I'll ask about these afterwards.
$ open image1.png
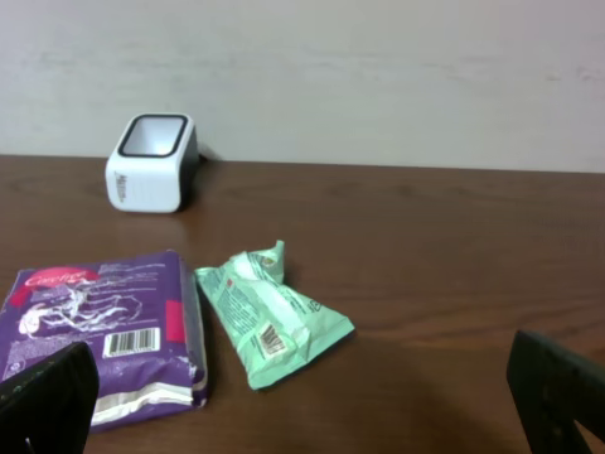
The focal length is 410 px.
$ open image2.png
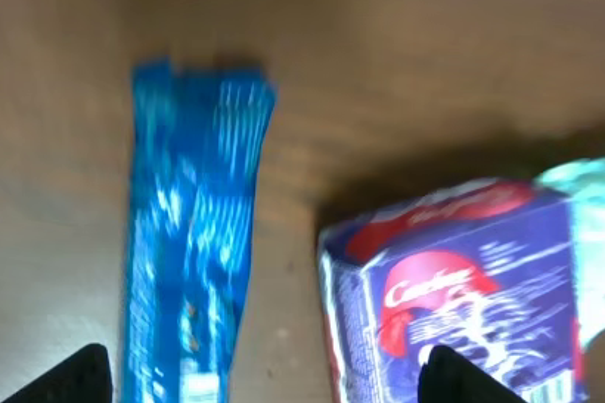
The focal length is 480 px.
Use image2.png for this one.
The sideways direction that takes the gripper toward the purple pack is right.
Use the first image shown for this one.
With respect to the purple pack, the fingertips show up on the right side of the frame.
